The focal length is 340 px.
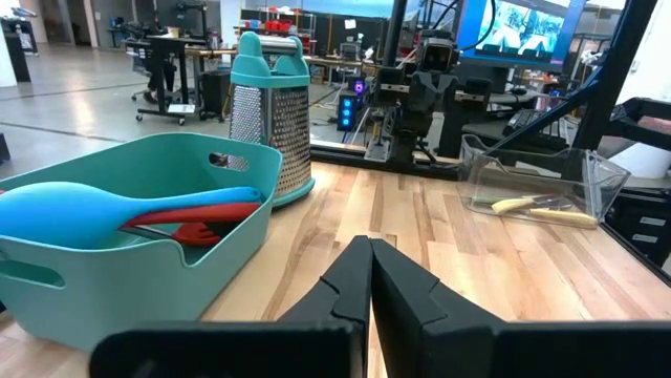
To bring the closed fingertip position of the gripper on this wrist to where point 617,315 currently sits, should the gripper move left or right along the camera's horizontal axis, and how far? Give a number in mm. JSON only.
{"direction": "right", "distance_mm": 299}

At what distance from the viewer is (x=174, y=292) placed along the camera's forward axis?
0.905ft

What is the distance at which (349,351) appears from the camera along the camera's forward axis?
3.6 cm

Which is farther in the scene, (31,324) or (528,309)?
(528,309)

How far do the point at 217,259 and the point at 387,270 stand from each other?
280 millimetres

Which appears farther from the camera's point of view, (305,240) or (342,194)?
(342,194)

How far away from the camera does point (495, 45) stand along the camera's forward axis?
123.0 centimetres

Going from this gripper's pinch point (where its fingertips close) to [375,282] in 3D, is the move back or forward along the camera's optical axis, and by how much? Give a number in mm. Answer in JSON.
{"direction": "back", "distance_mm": 21}

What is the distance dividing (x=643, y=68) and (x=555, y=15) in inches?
102.96

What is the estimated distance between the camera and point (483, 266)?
0.443 meters

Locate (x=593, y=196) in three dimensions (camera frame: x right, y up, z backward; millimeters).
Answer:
(443, -8, -583)

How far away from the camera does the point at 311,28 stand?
4142mm

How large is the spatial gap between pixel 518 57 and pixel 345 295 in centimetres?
149.7

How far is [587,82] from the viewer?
676mm

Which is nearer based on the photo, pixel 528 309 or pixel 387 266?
pixel 387 266

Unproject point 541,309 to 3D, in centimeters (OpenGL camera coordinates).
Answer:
(22.6, -13.0, -37.5)

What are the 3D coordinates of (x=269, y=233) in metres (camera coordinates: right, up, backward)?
(-0.097, -0.058, -0.481)

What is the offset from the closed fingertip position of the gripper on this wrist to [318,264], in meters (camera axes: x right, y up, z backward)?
(-0.035, -0.070, -0.315)

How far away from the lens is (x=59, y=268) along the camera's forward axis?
230 mm

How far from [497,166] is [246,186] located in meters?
0.431

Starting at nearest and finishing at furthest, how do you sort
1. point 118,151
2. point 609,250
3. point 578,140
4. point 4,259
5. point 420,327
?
point 420,327 → point 4,259 → point 118,151 → point 609,250 → point 578,140

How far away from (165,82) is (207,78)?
1.654ft

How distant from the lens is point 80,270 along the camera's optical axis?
227mm

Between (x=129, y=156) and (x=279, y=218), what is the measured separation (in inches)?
8.46

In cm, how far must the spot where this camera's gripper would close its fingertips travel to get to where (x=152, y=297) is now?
22.3

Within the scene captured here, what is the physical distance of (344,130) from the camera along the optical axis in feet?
11.809

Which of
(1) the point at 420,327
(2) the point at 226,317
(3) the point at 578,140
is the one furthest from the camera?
(3) the point at 578,140
